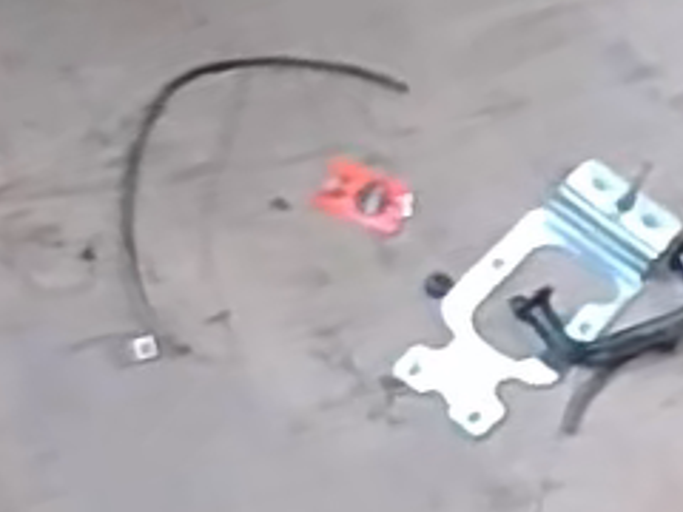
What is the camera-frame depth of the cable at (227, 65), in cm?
128.9
